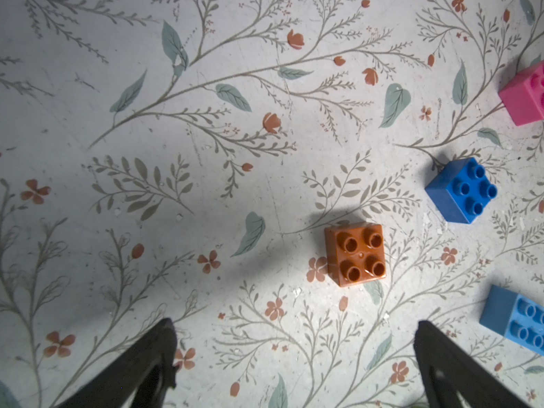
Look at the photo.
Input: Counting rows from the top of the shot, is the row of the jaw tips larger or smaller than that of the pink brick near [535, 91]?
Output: Larger
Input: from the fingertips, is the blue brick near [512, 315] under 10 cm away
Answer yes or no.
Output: No
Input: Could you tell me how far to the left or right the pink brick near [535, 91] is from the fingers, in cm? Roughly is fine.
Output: Right 17 cm
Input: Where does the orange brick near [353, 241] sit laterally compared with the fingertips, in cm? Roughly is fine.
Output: Right 3 cm
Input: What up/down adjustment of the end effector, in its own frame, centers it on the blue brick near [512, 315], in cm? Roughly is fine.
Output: Down 6 cm
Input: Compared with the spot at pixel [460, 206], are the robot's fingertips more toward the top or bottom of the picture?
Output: Bottom
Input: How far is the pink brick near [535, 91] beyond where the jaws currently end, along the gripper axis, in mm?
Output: 125 mm
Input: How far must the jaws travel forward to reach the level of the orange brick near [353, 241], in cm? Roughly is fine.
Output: 5 cm
